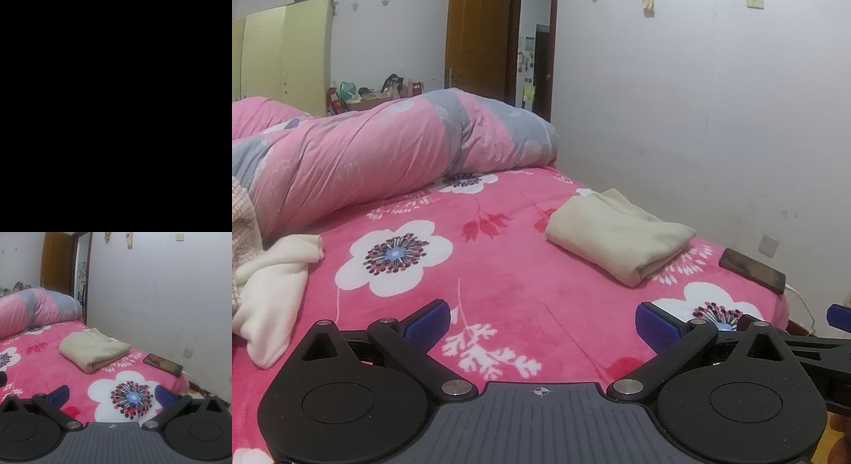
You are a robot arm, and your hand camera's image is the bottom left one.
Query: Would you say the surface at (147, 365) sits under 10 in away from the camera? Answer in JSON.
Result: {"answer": false}
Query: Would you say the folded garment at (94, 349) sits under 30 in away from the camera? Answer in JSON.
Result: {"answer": true}
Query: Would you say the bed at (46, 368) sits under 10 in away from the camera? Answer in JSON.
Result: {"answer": false}
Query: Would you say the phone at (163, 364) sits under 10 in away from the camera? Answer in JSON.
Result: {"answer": false}
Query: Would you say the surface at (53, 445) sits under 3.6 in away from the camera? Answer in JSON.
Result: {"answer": true}
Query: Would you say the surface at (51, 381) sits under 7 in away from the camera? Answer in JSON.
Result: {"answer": false}
